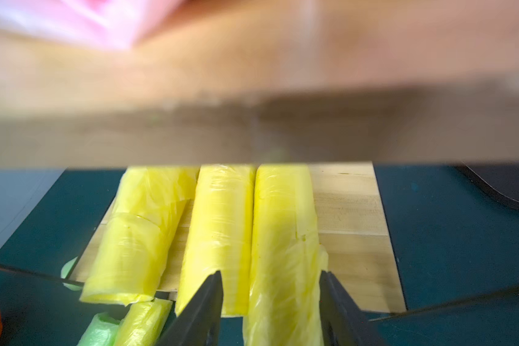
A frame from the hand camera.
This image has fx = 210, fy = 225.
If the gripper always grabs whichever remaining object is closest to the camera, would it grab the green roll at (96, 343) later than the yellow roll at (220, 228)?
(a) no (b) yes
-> b
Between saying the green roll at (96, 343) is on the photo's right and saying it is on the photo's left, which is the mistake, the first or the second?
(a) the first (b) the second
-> a
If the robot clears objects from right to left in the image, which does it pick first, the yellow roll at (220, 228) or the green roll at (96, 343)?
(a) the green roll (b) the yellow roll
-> b
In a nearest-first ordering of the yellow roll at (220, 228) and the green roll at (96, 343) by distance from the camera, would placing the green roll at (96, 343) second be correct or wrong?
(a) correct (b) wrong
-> a
